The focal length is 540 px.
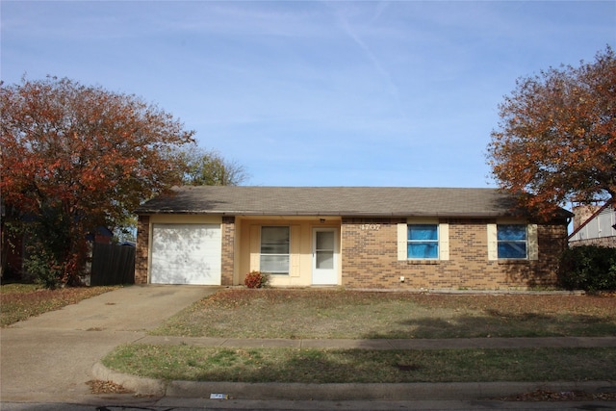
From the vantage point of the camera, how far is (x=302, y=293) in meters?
16.6

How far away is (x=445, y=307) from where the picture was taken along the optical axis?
550 inches

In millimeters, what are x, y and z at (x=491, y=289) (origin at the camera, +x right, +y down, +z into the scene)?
(6174, 2820, 18047)

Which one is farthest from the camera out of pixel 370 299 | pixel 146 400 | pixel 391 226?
pixel 391 226

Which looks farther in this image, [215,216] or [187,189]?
[187,189]

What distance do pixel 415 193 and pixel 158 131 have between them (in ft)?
32.9

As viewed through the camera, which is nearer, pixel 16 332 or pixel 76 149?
pixel 16 332

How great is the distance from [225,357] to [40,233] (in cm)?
1042

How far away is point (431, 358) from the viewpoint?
8.57 meters

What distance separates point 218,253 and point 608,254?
1273 cm

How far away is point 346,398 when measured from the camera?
698 cm

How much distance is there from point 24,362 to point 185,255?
33.2 feet

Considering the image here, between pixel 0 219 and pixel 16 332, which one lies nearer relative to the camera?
pixel 16 332

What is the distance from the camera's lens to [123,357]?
27.8 feet

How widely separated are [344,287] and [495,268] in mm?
5186

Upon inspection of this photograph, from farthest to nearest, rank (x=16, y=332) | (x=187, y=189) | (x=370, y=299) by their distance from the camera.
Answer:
(x=187, y=189)
(x=370, y=299)
(x=16, y=332)

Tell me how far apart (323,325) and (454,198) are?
10.7 metres

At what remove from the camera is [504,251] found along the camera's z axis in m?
18.4

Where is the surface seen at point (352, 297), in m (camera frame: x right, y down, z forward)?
(1.30, 2.69, 15.60)

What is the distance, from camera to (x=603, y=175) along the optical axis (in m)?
15.2

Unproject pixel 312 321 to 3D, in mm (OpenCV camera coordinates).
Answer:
(96, 2575, 11852)

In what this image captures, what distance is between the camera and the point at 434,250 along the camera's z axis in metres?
18.3

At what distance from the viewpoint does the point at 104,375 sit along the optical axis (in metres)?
7.72
